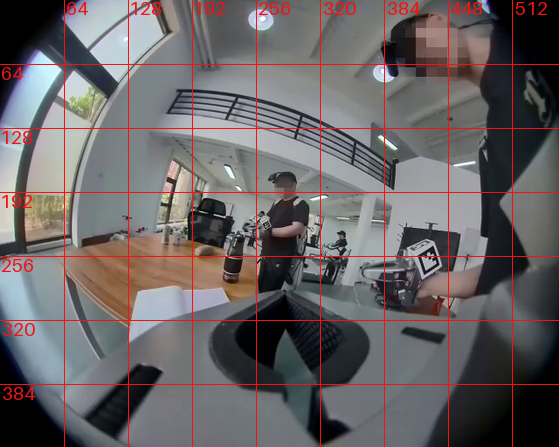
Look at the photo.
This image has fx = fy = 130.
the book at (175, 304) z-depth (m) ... 0.33
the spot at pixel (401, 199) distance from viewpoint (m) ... 2.75
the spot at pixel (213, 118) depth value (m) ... 2.02
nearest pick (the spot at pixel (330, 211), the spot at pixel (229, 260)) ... spot at pixel (229, 260)
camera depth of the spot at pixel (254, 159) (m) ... 3.31
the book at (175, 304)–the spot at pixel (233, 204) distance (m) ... 6.00
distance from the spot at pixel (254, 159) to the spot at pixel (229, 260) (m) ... 3.36
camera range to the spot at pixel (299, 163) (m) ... 2.44
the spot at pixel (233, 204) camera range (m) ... 5.89
